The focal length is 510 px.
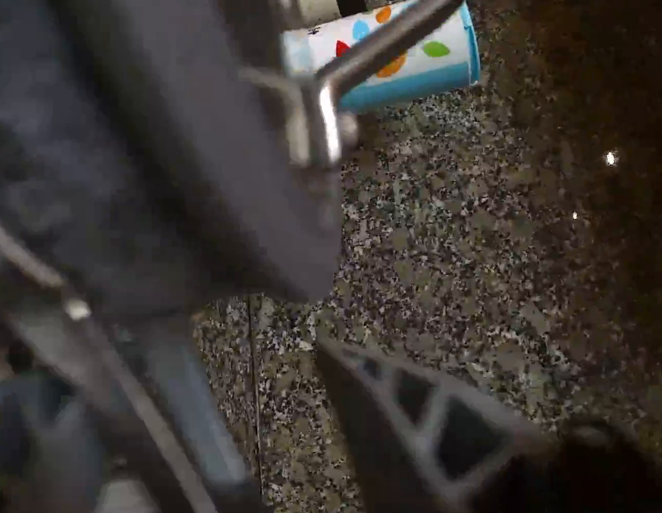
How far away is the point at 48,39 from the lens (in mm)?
53

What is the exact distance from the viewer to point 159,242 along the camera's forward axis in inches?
2.84

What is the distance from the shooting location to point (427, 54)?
31.0cm

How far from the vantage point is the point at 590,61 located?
430 mm

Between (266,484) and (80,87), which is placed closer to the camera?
(80,87)

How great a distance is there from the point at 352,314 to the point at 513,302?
0.398 feet

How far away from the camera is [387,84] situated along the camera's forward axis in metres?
0.323

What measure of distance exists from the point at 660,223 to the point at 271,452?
34.6cm

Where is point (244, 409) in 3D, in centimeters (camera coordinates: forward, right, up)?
(39.5, -6.5, -12.2)

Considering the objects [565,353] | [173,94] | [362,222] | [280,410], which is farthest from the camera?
[362,222]

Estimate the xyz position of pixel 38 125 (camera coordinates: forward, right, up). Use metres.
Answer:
(0.059, -0.038, 0.017)

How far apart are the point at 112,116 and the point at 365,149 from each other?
1.330 feet

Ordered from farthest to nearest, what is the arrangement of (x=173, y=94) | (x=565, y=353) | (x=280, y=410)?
(x=280, y=410), (x=565, y=353), (x=173, y=94)

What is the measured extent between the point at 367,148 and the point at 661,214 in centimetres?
23.6

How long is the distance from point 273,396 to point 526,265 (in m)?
0.222

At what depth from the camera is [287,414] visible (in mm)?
408

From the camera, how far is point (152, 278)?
76mm

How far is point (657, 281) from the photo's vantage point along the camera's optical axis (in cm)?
37.9

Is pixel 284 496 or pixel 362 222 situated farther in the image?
pixel 362 222

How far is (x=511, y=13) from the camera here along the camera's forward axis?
0.455 metres

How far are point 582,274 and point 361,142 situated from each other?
0.675 ft

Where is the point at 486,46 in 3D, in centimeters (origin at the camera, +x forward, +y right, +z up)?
(45.3, 14.5, 18.7)

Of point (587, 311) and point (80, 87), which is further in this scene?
point (587, 311)
